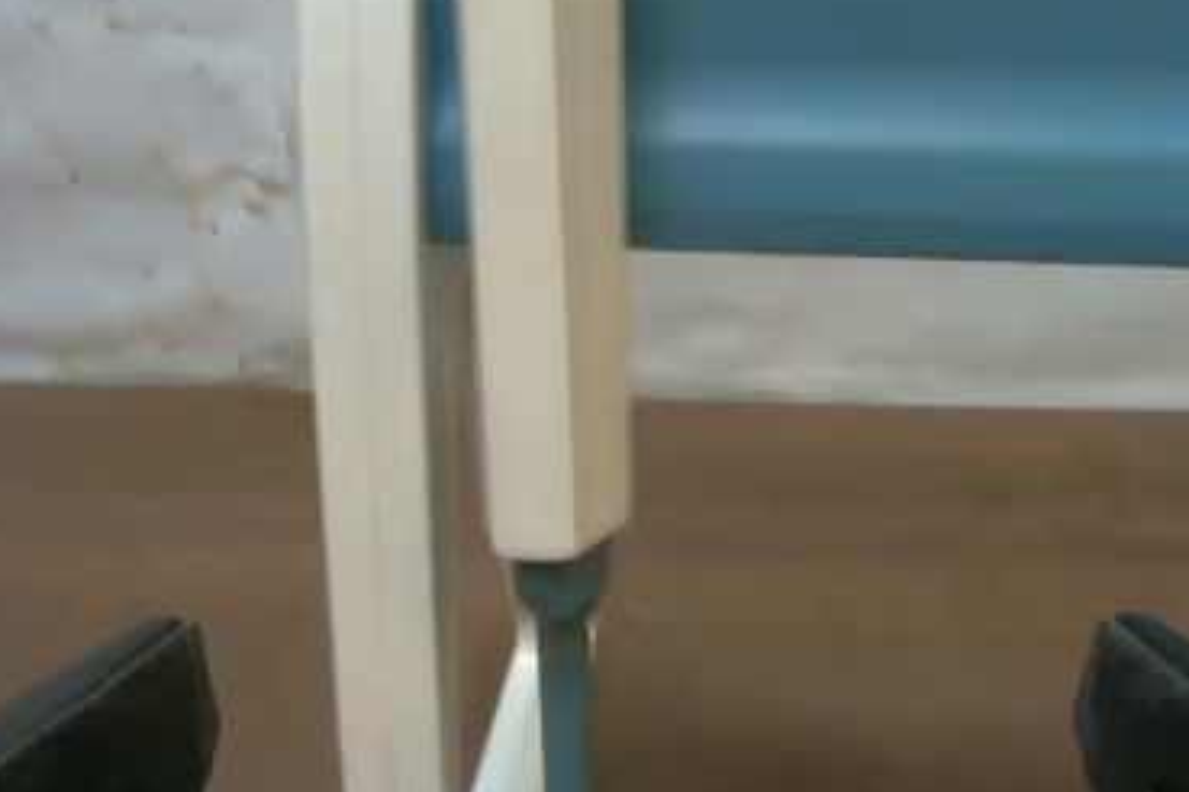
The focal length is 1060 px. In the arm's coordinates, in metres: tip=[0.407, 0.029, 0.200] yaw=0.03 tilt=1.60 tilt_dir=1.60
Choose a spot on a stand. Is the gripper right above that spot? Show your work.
Stand: at (1168, 46)
Going straight down, the gripper lands: below the picture
Offset right in the picture ≈ 0.078 m
Offset up in the picture ≈ 0.085 m
Picture right, in the arm's axes = (cos(yaw), sin(yaw)) = (cos(0.03), sin(0.03)) = (1.000, 0.030)
Picture up, in the arm's axes = (-sin(yaw), cos(yaw)) = (-0.030, 1.000)
Move = offset right × picture right + offset up × picture up = 0.078 × (1.000, 0.030) + 0.085 × (-0.030, 1.000) = (0.075, 0.087) m
New position = tip + move = (0.407, 0.029) + (0.075, 0.087) = (0.482, 0.116) m
Length of the move = √(0.075² + 0.087²) = 0.115 m
Lined up (within 0.02 m)? 0.115 ≥ 0.02, so no
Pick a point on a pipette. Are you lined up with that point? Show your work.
Pipette: at (549, 204)
Going straight down, the gripper lands: below the picture
Offset right in the picture ≈ -0.016 m
Offset up in the picture ≈ 0.069 m
Picture right, in the arm's axes = (cos(yaw), sin(yaw)) = (cos(0.03), sin(0.03)) = (1.000, 0.030)
Picture up, in the arm's axes = (-sin(yaw), cos(yaw)) = (-0.030, 1.000)
Move = offset right × picture right + offset up × picture up = -0.016 × (1.000, 0.030) + 0.069 × (-0.030, 1.000) = (-0.018, 0.069) m
New position = tip + move = (0.407, 0.029) + (-0.018, 0.069) = (0.389, 0.098) m
Length of the move = √((-0.018)² + 0.069²) = 0.071 m
Lined up (within 0.02 m)? 0.071 ≥ 0.02, so no
